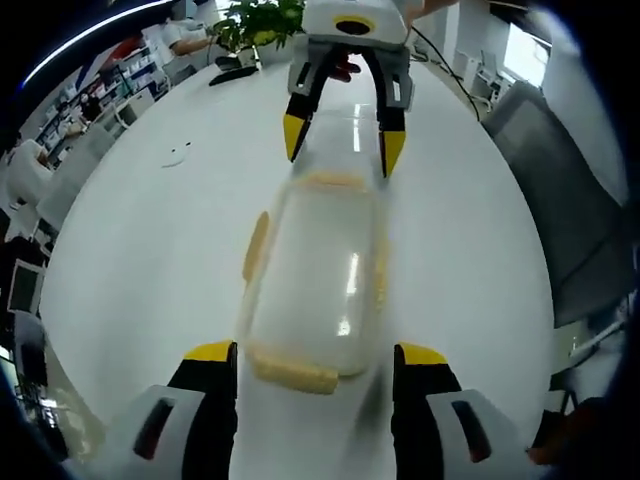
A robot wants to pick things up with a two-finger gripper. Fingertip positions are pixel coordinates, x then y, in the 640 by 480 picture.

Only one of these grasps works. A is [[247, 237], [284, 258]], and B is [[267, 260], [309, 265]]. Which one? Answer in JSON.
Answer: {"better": "A", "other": "finger_hits_object"}

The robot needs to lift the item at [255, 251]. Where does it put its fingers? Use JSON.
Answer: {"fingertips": [[243, 245], [285, 263]]}

